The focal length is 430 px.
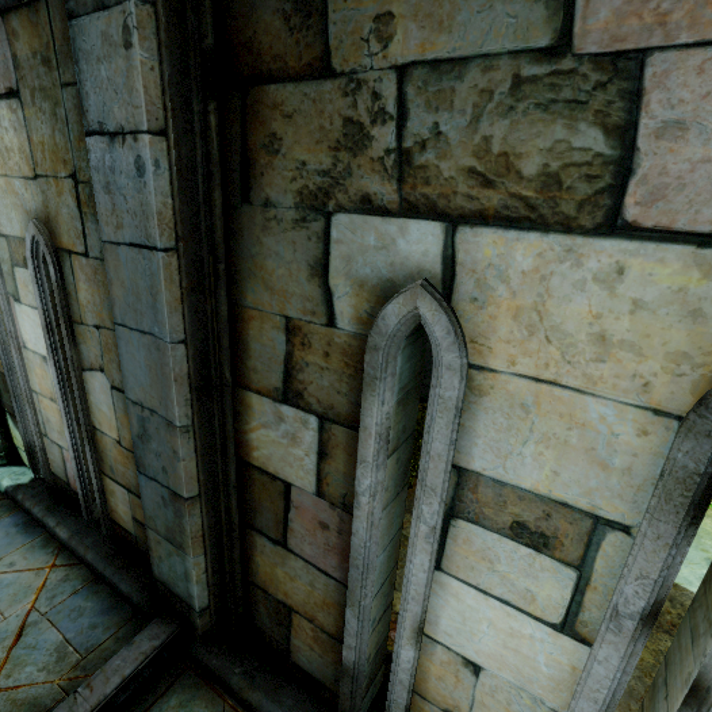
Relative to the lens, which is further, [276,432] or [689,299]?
[276,432]

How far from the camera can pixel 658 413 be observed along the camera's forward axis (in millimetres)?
1263

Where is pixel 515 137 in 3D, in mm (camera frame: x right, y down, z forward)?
(437, -607, 1238)

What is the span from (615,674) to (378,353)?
133 centimetres

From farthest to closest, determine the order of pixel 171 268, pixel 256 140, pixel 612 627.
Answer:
1. pixel 171 268
2. pixel 256 140
3. pixel 612 627

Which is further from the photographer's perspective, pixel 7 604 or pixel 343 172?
pixel 7 604

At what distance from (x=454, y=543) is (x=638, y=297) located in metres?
1.11

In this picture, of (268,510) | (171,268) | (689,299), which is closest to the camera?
(689,299)

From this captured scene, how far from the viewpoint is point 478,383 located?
1503mm

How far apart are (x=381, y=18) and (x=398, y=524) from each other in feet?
6.72

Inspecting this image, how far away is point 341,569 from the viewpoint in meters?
2.15

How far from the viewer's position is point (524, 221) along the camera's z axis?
129cm

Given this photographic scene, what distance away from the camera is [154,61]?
163cm

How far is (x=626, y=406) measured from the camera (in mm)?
1299

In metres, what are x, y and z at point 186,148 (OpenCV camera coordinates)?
(-0.72, -0.88, 1.79)

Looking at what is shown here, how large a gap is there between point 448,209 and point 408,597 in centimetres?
163

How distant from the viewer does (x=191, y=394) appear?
216 centimetres

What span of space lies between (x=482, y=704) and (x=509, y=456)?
1.24 meters

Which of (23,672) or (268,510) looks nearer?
(268,510)

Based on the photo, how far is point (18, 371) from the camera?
11.6 feet

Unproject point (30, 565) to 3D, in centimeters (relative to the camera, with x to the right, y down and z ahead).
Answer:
(-267, 171, 336)

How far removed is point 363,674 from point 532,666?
992mm

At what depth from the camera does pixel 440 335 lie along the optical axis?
147 cm
